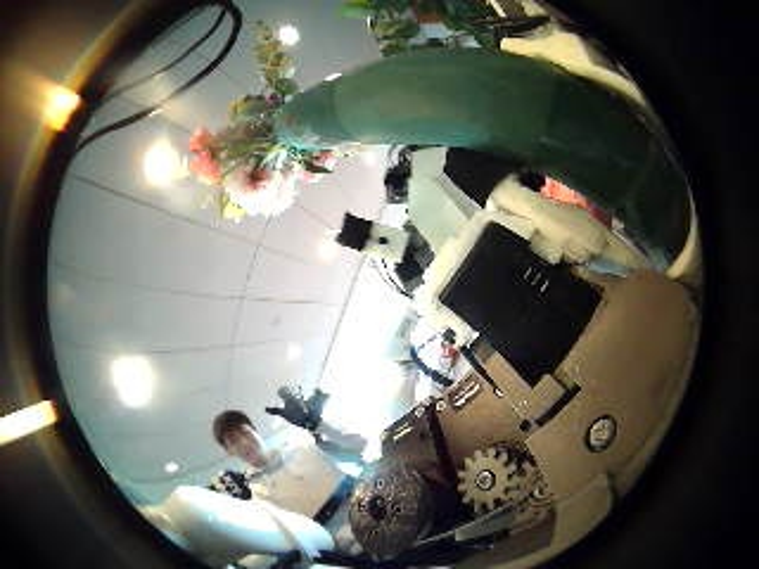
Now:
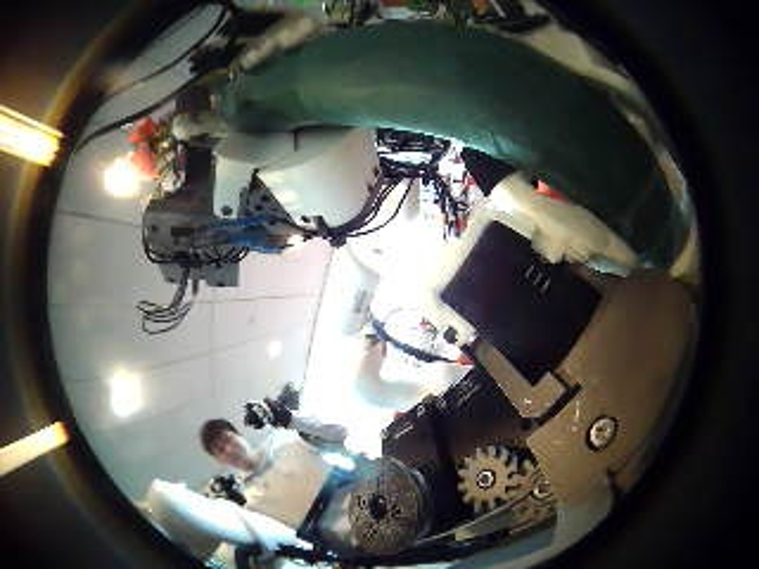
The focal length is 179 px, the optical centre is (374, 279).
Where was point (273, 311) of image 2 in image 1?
[299, 315]
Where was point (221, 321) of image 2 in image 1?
[248, 318]
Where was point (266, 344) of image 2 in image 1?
[288, 346]
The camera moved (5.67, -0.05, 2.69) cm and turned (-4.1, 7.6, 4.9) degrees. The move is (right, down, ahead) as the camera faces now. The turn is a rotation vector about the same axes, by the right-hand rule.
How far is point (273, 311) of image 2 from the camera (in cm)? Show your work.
Match in image 1: (299, 315)
Lens distortion: too large to triangulate
Estimated depth ≈ 223.5 cm
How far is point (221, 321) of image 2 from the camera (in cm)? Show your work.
Match in image 1: (248, 318)
Lens distortion: too large to triangulate
Estimated depth ≈ 146.4 cm
